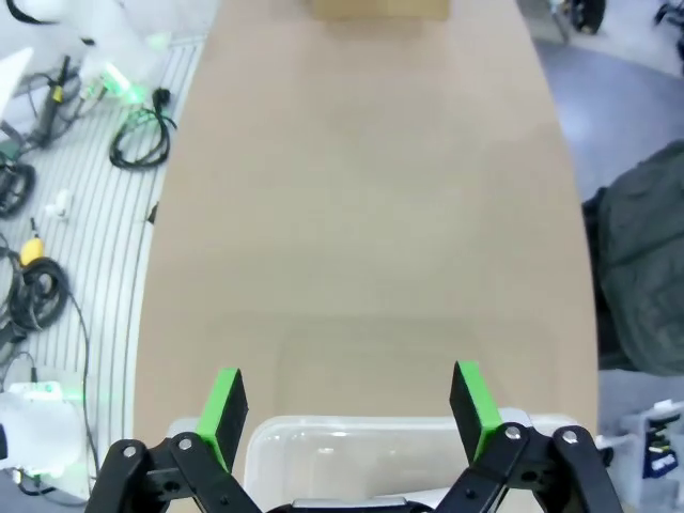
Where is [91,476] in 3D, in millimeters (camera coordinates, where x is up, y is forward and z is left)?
(-382, 521, 453)

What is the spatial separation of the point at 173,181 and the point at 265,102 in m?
0.182

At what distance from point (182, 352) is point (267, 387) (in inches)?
4.68

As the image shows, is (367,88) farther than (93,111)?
No

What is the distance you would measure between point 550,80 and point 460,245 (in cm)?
171.3

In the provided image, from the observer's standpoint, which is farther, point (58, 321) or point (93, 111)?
point (93, 111)

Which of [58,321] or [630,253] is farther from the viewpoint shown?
[58,321]

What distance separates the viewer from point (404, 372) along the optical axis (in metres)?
0.429

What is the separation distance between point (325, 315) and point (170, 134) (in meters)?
0.519

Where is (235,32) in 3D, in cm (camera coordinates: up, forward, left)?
(42.4, 60.5, 19.5)

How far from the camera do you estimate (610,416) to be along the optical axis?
1.191m

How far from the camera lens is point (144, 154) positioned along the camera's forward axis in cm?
70.2

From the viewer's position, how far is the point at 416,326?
1.452 feet

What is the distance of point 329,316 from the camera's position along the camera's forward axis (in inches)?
17.81

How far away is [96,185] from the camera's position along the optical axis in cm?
69.2

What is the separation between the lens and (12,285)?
0.608 metres

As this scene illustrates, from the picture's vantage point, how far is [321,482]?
15.65 inches

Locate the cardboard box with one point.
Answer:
[379, 10]
